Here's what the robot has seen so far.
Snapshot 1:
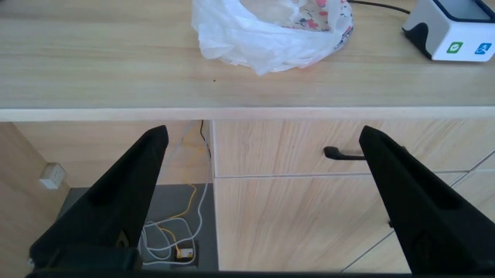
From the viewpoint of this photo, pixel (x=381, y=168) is 4.4 inches away.
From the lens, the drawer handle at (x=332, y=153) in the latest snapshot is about 14.2 inches away.
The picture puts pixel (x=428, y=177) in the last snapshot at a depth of 3.6 inches.
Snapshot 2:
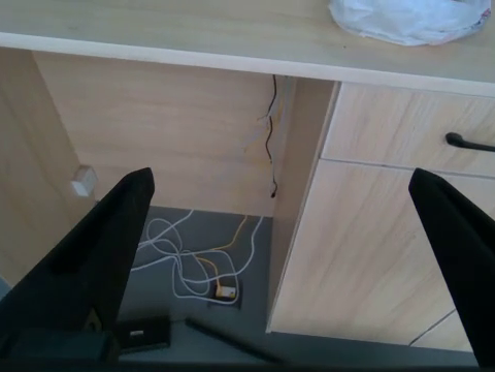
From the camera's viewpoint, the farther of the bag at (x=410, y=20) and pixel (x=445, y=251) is the bag at (x=410, y=20).
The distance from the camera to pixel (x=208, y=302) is 46.4 inches.
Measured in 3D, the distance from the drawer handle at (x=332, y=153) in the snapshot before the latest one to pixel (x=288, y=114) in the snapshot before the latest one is 4.1 inches.
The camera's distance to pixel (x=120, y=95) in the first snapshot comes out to 11.7 inches.
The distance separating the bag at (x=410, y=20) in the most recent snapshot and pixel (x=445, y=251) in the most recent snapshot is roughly 15.0 inches.
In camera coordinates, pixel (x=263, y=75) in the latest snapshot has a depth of 36.1 inches.
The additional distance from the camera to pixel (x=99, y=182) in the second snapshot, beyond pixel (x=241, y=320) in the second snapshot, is 6.9 inches.
